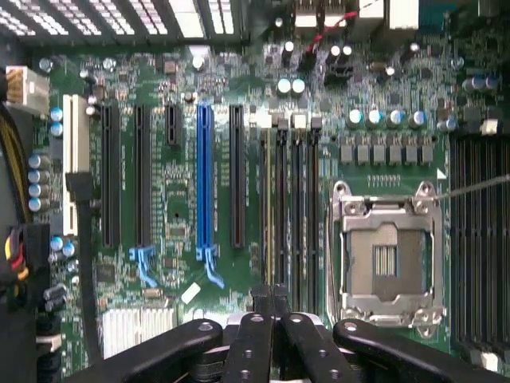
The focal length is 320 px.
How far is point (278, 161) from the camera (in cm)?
20.2
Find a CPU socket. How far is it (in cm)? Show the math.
Pixel: (390, 234)
Endpoints: (385, 196), (389, 326)
Span in pixels = √((389 − 385)² + (326 − 196)²) = 130 px
True span ≈ 8.3 cm
Distance from the camera = focal length × true span ÷ span in pixels = 320 × 8.3 ÷ 130 = 20.4 cm
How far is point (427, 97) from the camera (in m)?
0.205
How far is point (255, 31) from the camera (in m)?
0.202
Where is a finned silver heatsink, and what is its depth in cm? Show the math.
Pixel: (128, 327)
Endpoints: (103, 336), (164, 308)
Span in pixels = √((164 − 103)² + (336 − 308)²) = 67 px
True span ≈ 4.1 cm
Distance from the camera = focal length × true span ÷ span in pixels = 320 × 4.1 ÷ 67 = 19.6 cm
